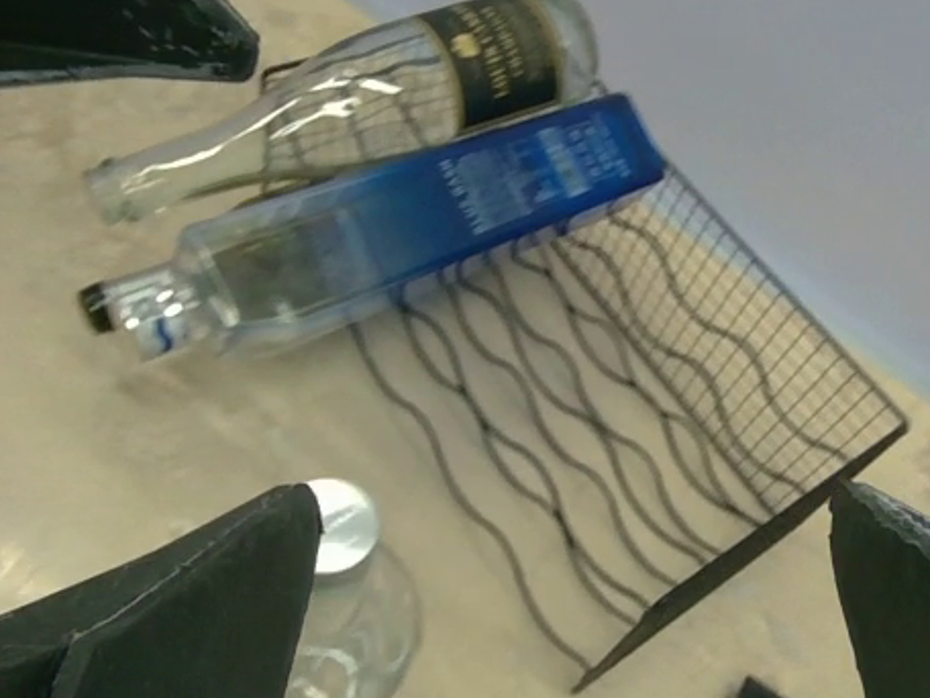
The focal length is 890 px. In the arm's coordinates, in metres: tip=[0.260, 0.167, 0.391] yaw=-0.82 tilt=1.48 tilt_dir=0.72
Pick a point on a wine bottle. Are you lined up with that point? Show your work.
Wine bottle: pixel (488, 60)
Going straight down, the gripper lands: below the picture
Offset right in the picture: about -0.006 m
Offset up in the picture: about 0.390 m
Picture right, in the arm's axes = (cos(yaw), sin(yaw)) = (cos(-0.82), sin(-0.82)) = (0.682, -0.731)
Picture up, in the arm's axes = (-sin(yaw), cos(yaw)) = (0.731, 0.682)
Move = offset right * picture right + offset up * picture up = -0.006 * (0.682, -0.731) + 0.390 * (0.731, 0.682) = (0.281, 0.270) m
Goal = tip + move = (0.260, 0.167) + (0.281, 0.270) = (0.541, 0.437) m
Length of the move = sqrt(0.281^2 + 0.270^2) = 0.390 m
Lined up (within 0.02 m)? 0.390 >= 0.02, so no
